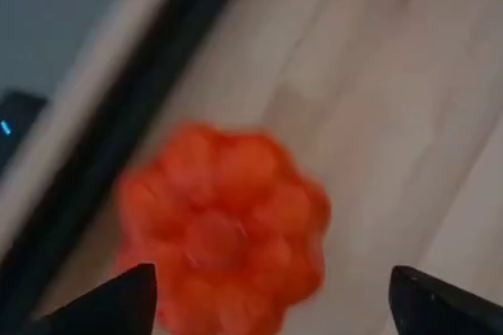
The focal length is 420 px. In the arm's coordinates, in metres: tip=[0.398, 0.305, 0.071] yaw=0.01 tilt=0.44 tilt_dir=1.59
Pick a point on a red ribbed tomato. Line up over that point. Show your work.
Red ribbed tomato: at (220, 230)
Where the gripper would land: (274, 281)
Offset right in the image ~ -0.018 m
Offset up in the image ~ 0.016 m
Image right, in the arm's axes = (cos(yaw), sin(yaw)) = (cos(0.01), sin(0.01)) = (1.000, 0.010)
Image up, in the arm's axes = (-sin(yaw), cos(yaw)) = (-0.010, 1.000)
Move = offset right * image right + offset up * image up = -0.018 * (1.000, 0.010) + 0.016 * (-0.010, 1.000) = (-0.018, 0.016) m
Goal = tip + move = (0.398, 0.305) + (-0.018, 0.016) = (0.380, 0.321) m
Length of the move = sqrt((-0.018)**2 + 0.016**2) = 0.024 m
Lined up before moving (within 0.02 m)? 0.024 >= 0.02, so no
